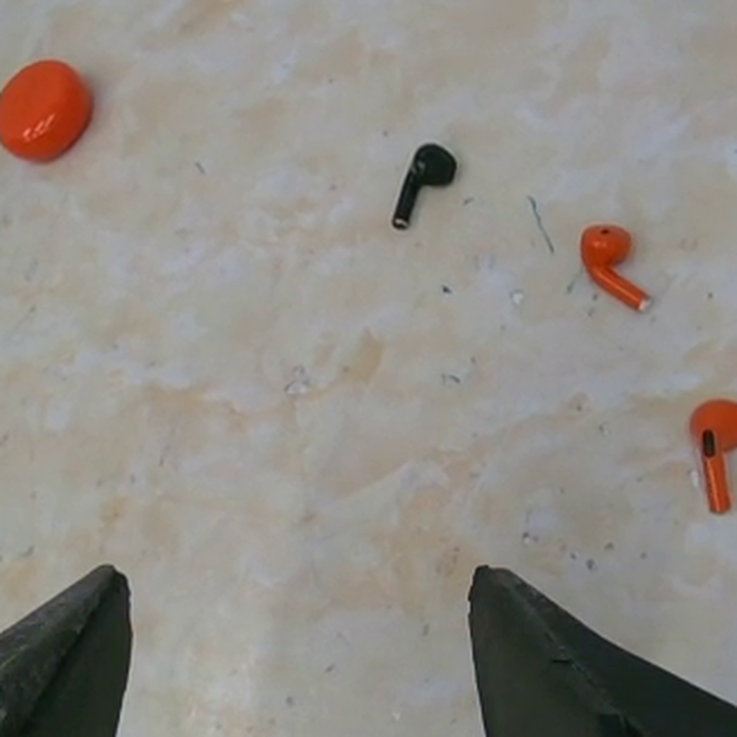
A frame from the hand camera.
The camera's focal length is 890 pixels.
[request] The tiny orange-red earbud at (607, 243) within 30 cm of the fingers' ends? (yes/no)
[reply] Yes
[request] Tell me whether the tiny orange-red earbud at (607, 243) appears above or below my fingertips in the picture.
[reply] Above
